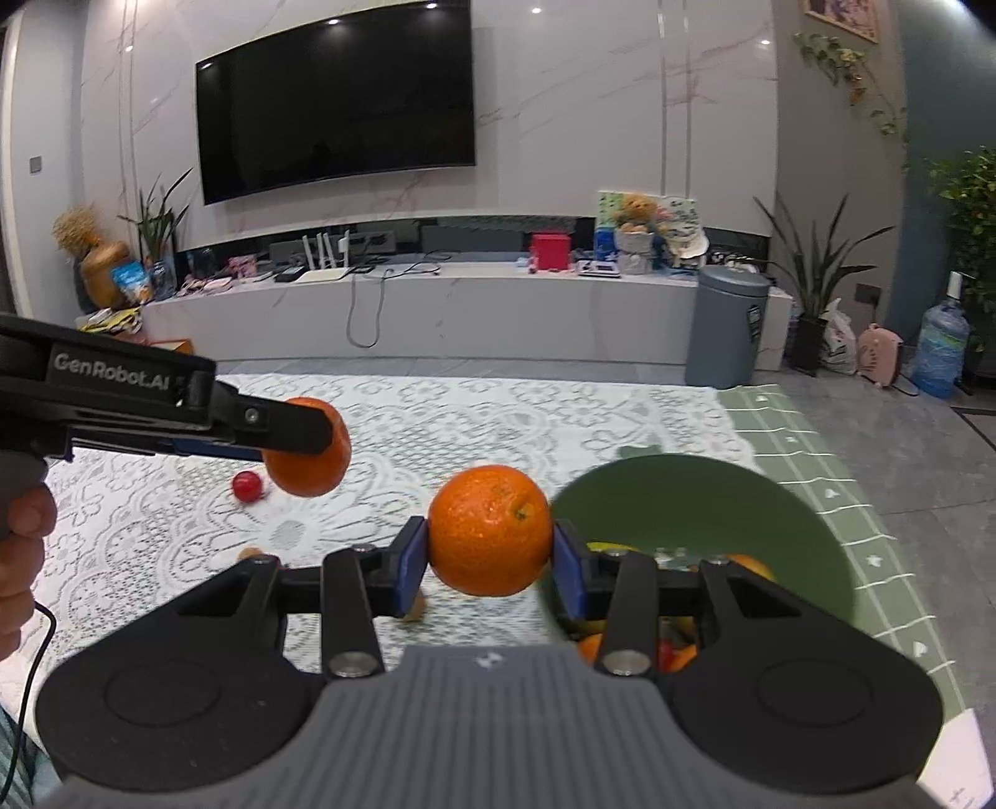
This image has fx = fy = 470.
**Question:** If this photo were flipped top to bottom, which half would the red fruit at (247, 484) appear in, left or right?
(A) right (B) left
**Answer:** (B)

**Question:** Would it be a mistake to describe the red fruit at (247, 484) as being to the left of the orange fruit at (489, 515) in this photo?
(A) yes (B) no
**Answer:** (B)

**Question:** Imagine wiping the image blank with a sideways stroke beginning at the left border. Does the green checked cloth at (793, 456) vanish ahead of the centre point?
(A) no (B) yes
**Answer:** (A)

